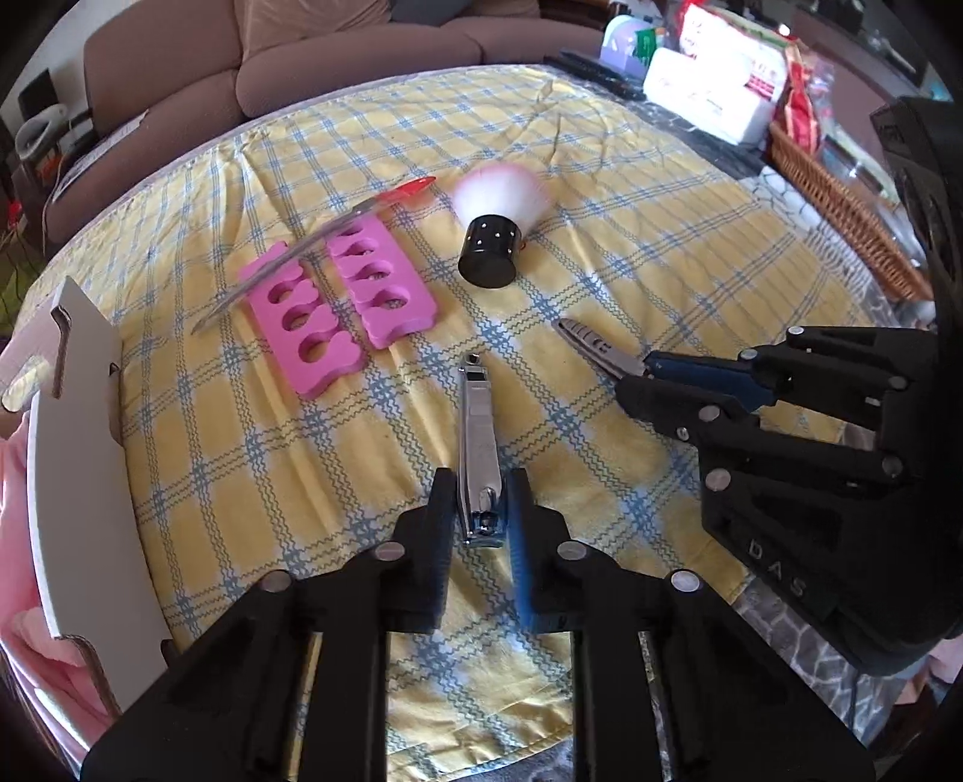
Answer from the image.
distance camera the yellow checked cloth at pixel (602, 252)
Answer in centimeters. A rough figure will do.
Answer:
Somewhere near 19 centimeters.
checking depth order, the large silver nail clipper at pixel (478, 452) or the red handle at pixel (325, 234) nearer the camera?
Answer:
The large silver nail clipper is closest.
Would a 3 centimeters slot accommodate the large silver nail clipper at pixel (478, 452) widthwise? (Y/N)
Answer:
Y.
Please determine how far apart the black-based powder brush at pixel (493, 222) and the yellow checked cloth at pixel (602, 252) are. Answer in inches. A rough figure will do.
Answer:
Roughly 3 inches in a straight line.
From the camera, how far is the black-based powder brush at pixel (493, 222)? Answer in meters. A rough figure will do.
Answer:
0.16 meters from the camera.
